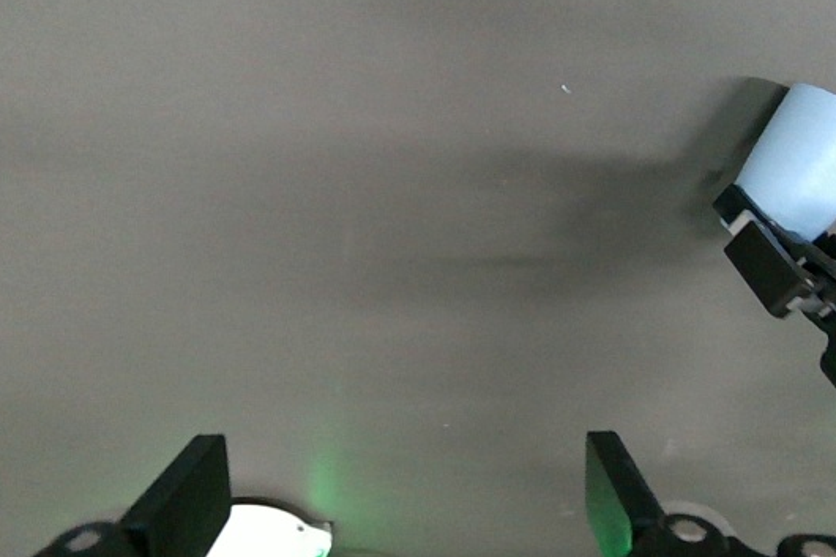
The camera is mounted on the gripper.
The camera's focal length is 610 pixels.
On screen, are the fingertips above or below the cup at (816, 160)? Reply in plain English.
The fingertips appear below the cup at (816, 160) in the shot.
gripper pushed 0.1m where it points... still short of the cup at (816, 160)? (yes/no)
yes
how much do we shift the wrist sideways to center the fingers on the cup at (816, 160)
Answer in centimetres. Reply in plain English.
The off-center distance of the cup at (816, 160) from the gripper centerline is 24.5cm to the right.
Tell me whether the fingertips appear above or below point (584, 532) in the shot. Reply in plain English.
In the shot, the fingertips are above point (584, 532).
